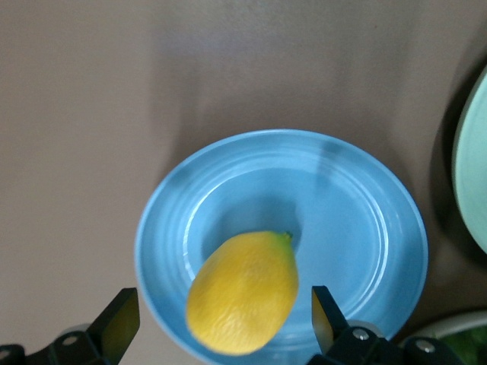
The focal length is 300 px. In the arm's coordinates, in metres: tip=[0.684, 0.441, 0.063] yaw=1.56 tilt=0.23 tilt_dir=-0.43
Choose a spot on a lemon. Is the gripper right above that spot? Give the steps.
Lemon: pixel (243, 293)
Where the gripper would land: (225, 290)
Error right in the picture ≈ 0.010 m
Error up in the picture ≈ 0.002 m
Picture right, in the arm's axes = (cos(yaw), sin(yaw)) = (cos(1.56), sin(1.56)) = (0.011, 1.000)
Picture up, in the arm's axes = (-sin(yaw), cos(yaw)) = (-1.000, 0.011)
Move = error right · picture right + error up · picture up = 0.010 · (0.011, 1.000) + 0.002 · (-1.000, 0.011) = (-0.002, 0.010) m
Goal = tip + move = (0.684, 0.441) + (-0.002, 0.010) = (0.682, 0.451) m
Distance to move = √((-0.002)² + 0.010²) = 0.010 m
Lined up (within 0.02 m)? 0.010 < 0.02, so yes
